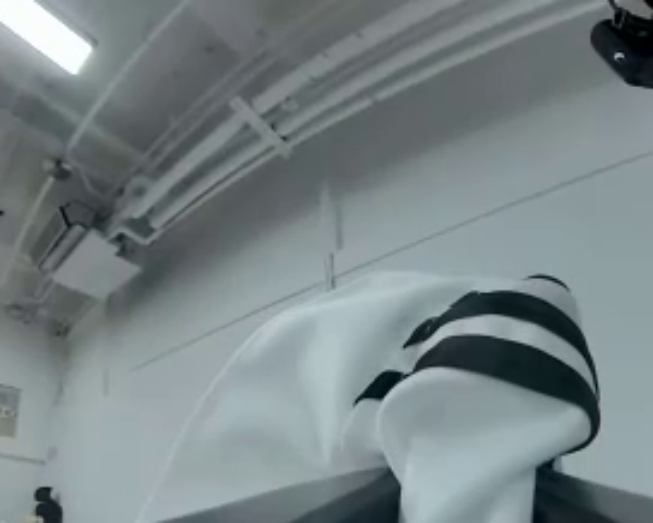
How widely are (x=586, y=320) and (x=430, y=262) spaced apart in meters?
0.646

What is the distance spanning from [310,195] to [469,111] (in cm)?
99.1

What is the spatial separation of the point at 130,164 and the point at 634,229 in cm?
315.8

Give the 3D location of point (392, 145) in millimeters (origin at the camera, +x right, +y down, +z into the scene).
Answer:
(329, -627, 1893)

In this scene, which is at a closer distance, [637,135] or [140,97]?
[637,135]

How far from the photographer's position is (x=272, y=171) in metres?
2.602

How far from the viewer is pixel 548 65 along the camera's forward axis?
1458mm

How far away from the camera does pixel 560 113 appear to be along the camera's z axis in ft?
4.256

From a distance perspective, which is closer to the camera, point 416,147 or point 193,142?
point 416,147

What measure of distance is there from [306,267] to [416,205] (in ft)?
2.123

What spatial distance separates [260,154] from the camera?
74.30 inches

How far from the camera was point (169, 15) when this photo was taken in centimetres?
147.6

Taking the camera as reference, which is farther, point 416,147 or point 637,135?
point 416,147

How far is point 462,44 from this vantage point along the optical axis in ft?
4.324

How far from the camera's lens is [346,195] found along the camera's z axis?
1943 millimetres

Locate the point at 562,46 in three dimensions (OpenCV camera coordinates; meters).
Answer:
(1.119, -1.157, 1.455)

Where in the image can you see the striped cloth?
(464, 404)

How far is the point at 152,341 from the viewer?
274.5cm
